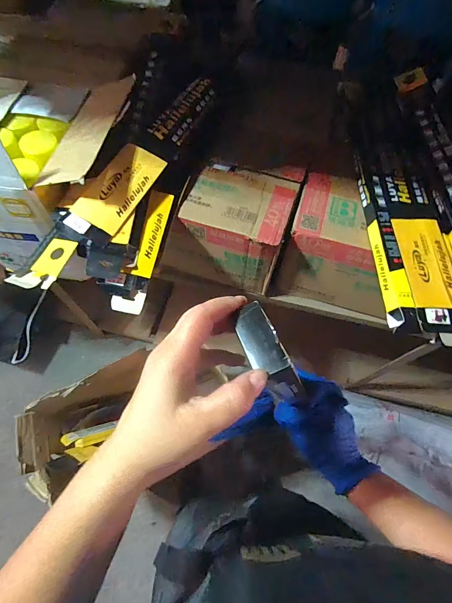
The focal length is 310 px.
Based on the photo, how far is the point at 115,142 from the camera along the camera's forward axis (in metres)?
0.546

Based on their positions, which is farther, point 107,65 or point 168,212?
point 107,65

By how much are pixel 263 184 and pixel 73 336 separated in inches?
46.82

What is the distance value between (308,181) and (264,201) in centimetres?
11.0

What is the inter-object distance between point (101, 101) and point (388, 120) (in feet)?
1.918

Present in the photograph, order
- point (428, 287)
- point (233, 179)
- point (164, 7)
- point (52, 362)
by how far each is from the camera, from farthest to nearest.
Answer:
point (52, 362)
point (164, 7)
point (233, 179)
point (428, 287)

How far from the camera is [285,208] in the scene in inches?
22.66

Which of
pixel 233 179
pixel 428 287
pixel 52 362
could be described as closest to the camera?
pixel 428 287

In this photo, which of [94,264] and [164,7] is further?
[164,7]

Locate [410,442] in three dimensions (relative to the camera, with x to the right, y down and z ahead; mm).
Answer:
(613, 467, 1033)

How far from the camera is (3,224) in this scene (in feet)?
1.810

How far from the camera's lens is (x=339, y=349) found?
1398 millimetres

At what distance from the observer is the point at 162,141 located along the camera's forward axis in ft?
1.832

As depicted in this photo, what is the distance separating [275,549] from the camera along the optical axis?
259mm

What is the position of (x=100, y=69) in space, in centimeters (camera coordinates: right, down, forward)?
(-25.7, -47.5, 63.7)

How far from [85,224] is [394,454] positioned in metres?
1.125

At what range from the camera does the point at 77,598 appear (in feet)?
0.692

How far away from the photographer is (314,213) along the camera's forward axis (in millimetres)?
575

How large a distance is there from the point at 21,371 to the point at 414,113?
5.331 ft

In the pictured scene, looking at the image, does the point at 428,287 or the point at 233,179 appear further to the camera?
the point at 233,179

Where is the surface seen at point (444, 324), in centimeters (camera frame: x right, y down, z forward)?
(31.8, 3.3, 45.1)

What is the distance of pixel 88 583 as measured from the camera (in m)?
0.216

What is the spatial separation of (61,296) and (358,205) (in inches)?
38.23
